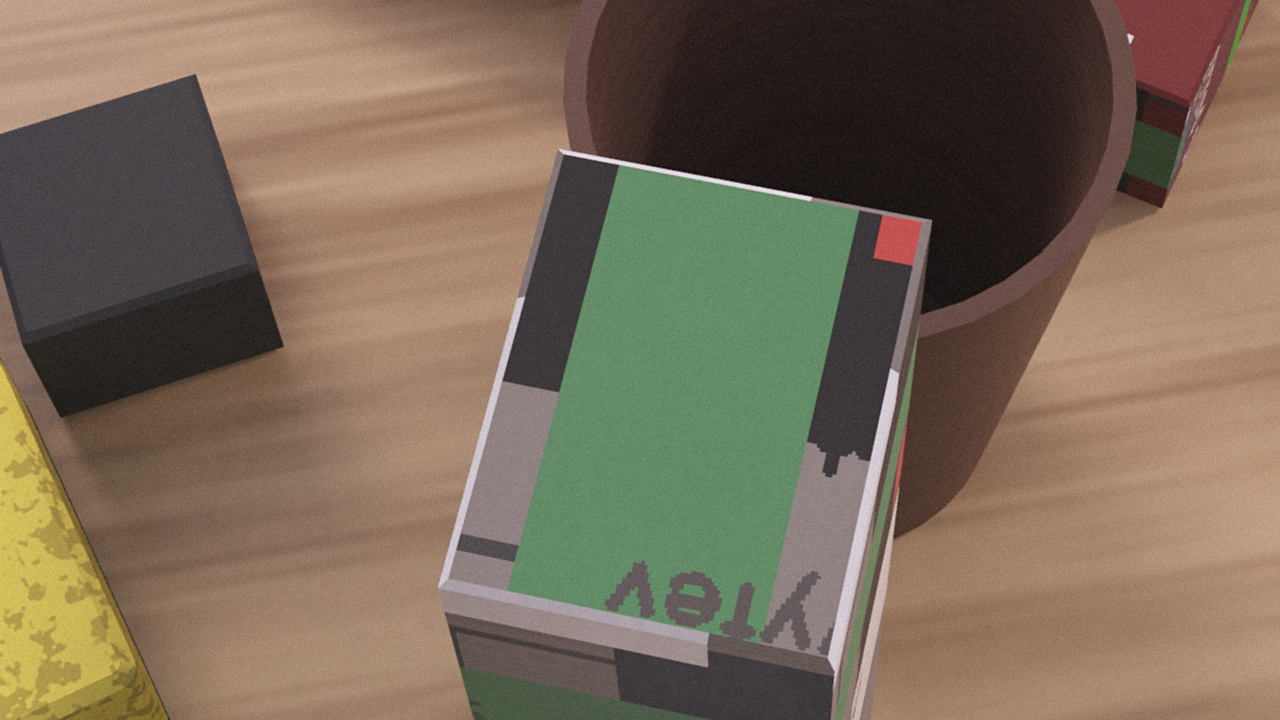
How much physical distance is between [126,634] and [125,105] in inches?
3.38

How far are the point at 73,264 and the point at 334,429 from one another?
51 mm

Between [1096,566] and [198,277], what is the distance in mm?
147

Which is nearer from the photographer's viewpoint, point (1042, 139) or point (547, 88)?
point (1042, 139)

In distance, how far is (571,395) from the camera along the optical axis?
0.896ft

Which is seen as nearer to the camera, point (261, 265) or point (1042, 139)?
point (1042, 139)

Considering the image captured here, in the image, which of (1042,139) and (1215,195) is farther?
(1215,195)

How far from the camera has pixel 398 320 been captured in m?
0.497

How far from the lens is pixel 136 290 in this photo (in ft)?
1.529

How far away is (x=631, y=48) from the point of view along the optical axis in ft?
1.365

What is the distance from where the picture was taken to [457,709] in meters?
0.469

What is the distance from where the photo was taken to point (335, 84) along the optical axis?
515 mm

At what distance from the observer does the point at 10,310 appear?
0.500 meters

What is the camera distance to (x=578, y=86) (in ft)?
1.299

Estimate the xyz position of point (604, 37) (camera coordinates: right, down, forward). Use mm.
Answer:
(-5, -43, 404)

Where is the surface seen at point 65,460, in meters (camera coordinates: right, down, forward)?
(-0.093, 0.016, 0.488)

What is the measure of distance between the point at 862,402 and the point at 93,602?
7.74 inches

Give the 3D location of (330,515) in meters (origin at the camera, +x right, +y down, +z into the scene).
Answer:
(-0.049, 0.025, 0.483)

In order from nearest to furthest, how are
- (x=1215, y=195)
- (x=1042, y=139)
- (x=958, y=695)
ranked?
(x=1042, y=139)
(x=958, y=695)
(x=1215, y=195)

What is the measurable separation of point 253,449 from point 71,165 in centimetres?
5.4

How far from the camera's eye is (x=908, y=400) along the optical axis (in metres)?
0.314

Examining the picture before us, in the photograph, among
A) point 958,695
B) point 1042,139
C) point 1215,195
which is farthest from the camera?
point 1215,195

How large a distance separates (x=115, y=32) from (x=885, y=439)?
280 millimetres
